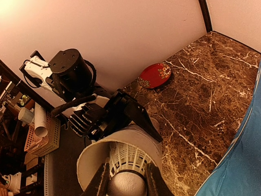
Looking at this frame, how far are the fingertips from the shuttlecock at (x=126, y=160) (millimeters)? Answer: 7 millimeters
